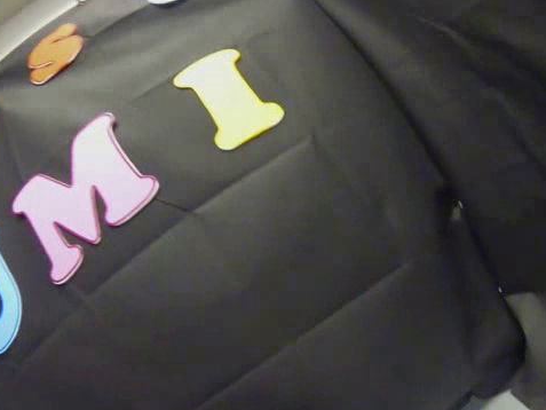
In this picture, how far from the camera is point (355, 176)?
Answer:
0.755 m
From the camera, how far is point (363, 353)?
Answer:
0.695 m
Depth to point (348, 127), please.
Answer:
0.773 m
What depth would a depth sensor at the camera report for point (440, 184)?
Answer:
0.755 m
